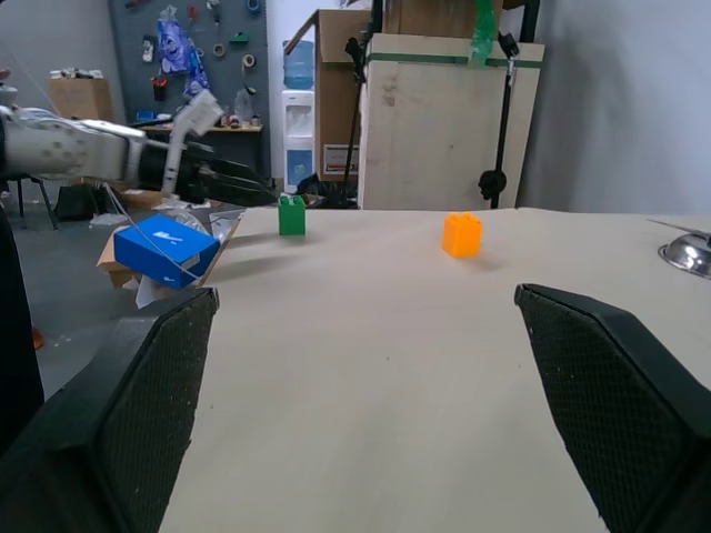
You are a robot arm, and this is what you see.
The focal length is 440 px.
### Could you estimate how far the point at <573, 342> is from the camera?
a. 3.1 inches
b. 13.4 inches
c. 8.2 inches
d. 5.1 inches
a

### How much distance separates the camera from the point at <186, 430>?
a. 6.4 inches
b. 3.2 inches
b

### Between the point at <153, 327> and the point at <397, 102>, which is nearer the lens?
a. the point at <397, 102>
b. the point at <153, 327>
b

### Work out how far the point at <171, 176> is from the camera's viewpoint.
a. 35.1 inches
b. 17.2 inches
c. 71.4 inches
b

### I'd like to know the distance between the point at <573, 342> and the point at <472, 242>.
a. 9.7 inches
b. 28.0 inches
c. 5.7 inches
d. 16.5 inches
d

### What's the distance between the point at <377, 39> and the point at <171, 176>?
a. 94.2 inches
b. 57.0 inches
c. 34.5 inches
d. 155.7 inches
c

